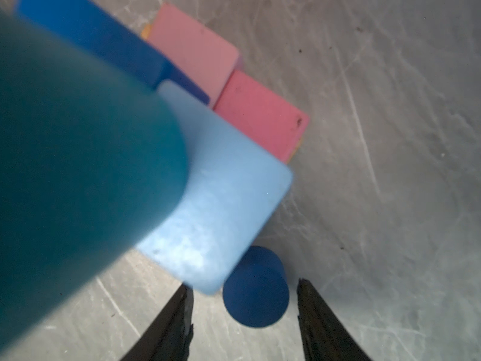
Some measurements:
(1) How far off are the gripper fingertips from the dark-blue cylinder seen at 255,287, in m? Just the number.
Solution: 0.008
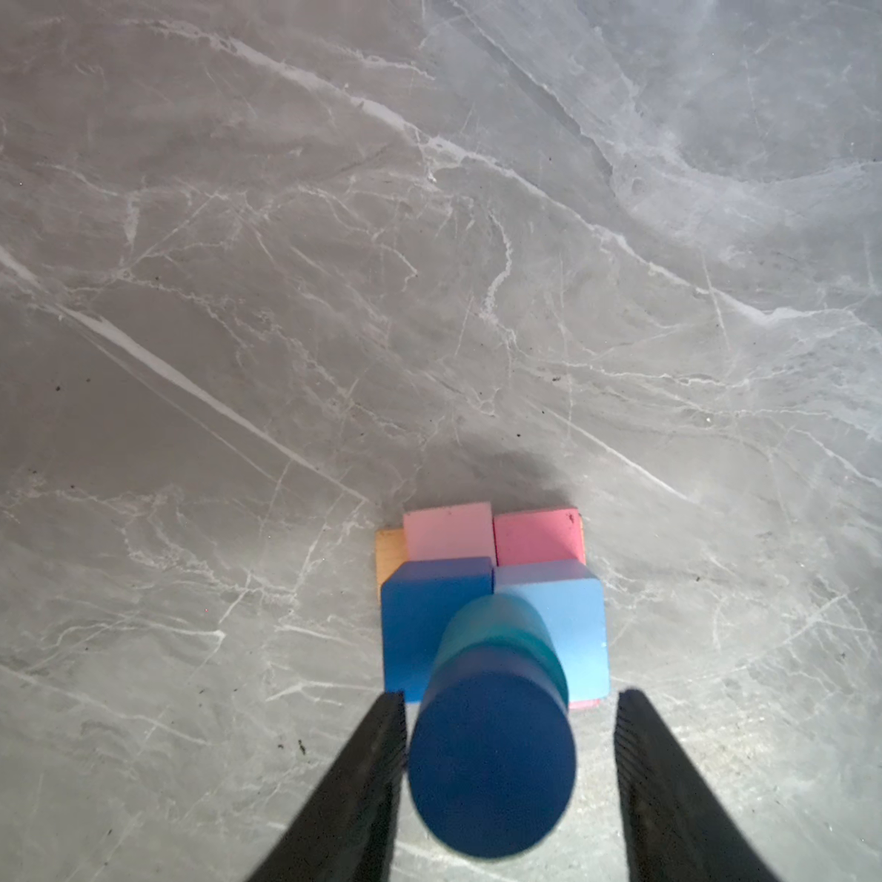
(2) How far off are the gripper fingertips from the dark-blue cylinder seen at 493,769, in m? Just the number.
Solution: 0.009
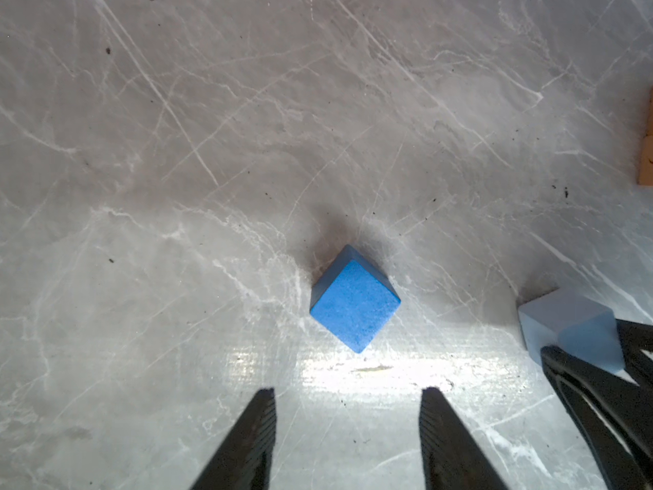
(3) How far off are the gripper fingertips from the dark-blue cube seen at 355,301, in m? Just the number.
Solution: 0.058
